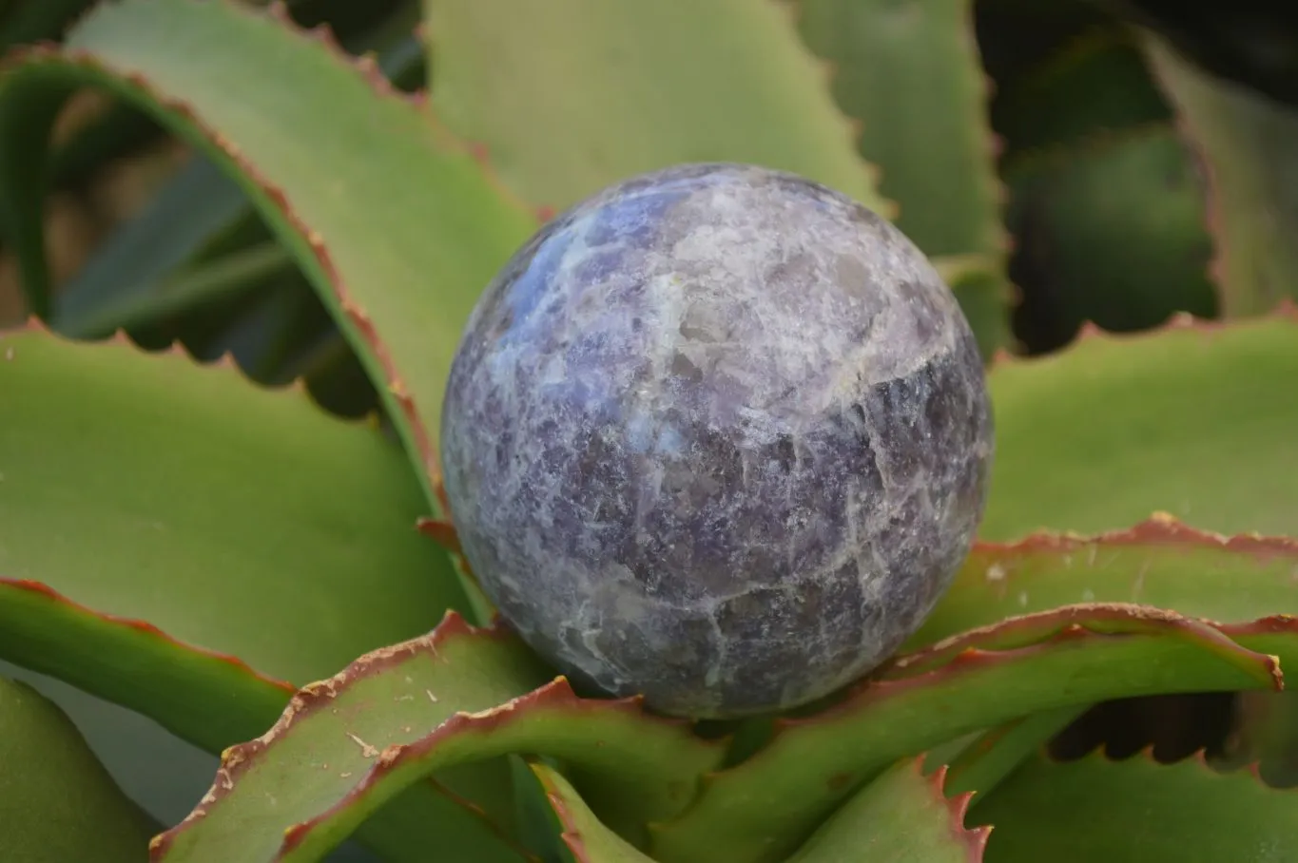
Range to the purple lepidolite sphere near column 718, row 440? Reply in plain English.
Estimated at 214 millimeters.
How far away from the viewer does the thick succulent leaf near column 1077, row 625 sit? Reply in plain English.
220 millimeters from the camera.
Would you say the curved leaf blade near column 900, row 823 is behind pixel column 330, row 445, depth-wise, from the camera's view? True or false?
False.
